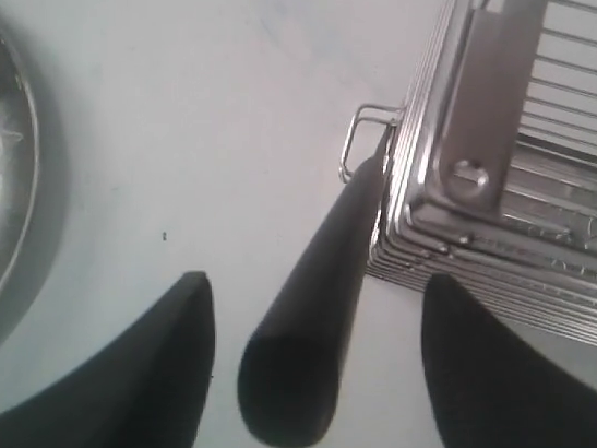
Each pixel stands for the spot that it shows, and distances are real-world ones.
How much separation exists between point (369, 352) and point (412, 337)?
180 millimetres

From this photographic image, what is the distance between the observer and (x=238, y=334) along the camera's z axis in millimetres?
103

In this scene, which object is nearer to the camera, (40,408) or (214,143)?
(40,408)

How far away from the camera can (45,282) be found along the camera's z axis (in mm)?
285

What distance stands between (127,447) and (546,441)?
0.050 metres

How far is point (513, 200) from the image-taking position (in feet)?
0.951

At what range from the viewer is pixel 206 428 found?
0.082m

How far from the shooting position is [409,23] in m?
0.311

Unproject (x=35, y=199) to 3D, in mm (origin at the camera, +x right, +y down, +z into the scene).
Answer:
(-139, -13, 292)

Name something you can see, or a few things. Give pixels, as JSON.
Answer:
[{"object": "wire holder", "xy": [537, 208]}, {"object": "black knife", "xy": [309, 318]}]

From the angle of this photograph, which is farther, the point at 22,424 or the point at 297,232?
the point at 297,232

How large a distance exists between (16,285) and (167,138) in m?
0.107

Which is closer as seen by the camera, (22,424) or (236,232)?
(22,424)

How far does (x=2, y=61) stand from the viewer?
0.964 ft

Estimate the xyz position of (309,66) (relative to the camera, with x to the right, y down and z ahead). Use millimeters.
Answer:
(6, -91, 307)

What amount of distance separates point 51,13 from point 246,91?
0.397ft

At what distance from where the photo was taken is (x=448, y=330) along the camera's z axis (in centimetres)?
9.5

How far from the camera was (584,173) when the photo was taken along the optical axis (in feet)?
0.956
